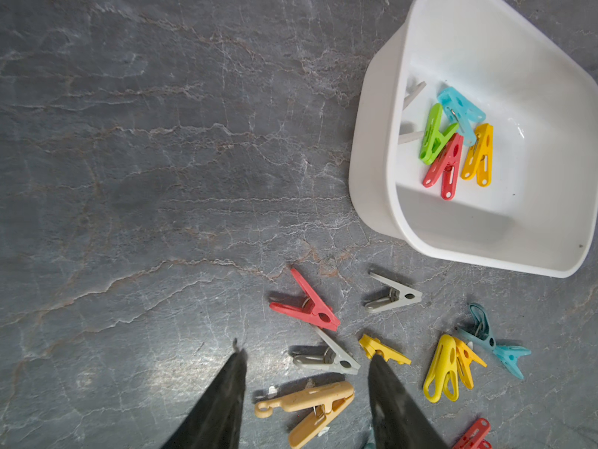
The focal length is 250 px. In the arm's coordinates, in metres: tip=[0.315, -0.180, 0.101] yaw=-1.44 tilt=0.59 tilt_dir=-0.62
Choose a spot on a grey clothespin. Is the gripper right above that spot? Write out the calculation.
Grey clothespin: pixel (337, 362)
Where the gripper would land: (251, 294)
Offset right in the image ≈ 0.063 m
Offset up in the image ≈ -0.055 m
Image right, in the arm's axes = (cos(yaw), sin(yaw)) = (cos(-1.44), sin(-1.44)) = (0.130, -0.991)
Image up, in the arm's axes = (-sin(yaw), cos(yaw)) = (0.991, 0.130)
Move = offset right × image right + offset up × image up = 0.063 × (0.130, -0.991) + (-0.055) × (0.991, 0.130) = (-0.046, -0.070) m
Target = tip + move = (0.315, -0.180) + (-0.046, -0.070) = (0.269, -0.250) m
Length of the move = √((-0.046)² + (-0.070)²) = 0.084 m
Lined up (within 0.02 m)? 0.084 ≥ 0.02, so no
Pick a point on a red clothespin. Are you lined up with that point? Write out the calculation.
Red clothespin: pixel (314, 312)
Where the gripper would land: (251, 294)
Offset right in the image ≈ 0.043 m
Offset up in the image ≈ -0.015 m
Image right, in the arm's axes = (cos(yaw), sin(yaw)) = (cos(-1.44), sin(-1.44)) = (0.130, -0.991)
Image up, in the arm's axes = (-sin(yaw), cos(yaw)) = (0.991, 0.130)
Move = offset right × image right + offset up × image up = 0.043 × (0.130, -0.991) + (-0.015) × (0.991, 0.130) = (-0.009, -0.045) m
Target = tip + move = (0.315, -0.180) + (-0.009, -0.045) = (0.306, -0.225) m
Length of the move = √((-0.009)² + (-0.045)²) = 0.046 m
Lined up (within 0.02 m)? 0.046 ≥ 0.02, so no
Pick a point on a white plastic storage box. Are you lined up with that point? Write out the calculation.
White plastic storage box: pixel (521, 223)
Where the gripper would land: (251, 294)
Offset right in the image ≈ 0.285 m
Offset up in the image ≈ 0.041 m
Image right, in the arm's axes = (cos(yaw), sin(yaw)) = (cos(-1.44), sin(-1.44)) = (0.130, -0.991)
Image up, in the arm's axes = (-sin(yaw), cos(yaw)) = (0.991, 0.130)
Move = offset right × image right + offset up × image up = 0.285 × (0.130, -0.991) + 0.041 × (0.991, 0.130) = (0.078, -0.277) m
Target = tip + move = (0.315, -0.180) + (0.078, -0.277) = (0.393, -0.457) m
Length of the move = √(0.078² + (-0.277)²) = 0.288 m
Lined up (within 0.02 m)? 0.288 ≥ 0.02, so no
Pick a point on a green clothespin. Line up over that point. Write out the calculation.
Green clothespin: pixel (434, 139)
Where the gripper would land: (251, 294)
Offset right in the image ≈ 0.158 m
Offset up in the image ≈ 0.112 m
Image right, in the arm's axes = (cos(yaw), sin(yaw)) = (cos(-1.44), sin(-1.44)) = (0.130, -0.991)
Image up, in the arm's axes = (-sin(yaw), cos(yaw)) = (0.991, 0.130)
Move = offset right × image right + offset up × image up = 0.158 × (0.130, -0.991) + 0.112 × (0.991, 0.130) = (0.132, -0.142) m
Target = tip + move = (0.315, -0.180) + (0.132, -0.142) = (0.447, -0.322) m
Length of the move = √(0.132² + (-0.142)²) = 0.194 m
Lined up before moving (within 0.02 m)? 0.194 ≥ 0.02, so no
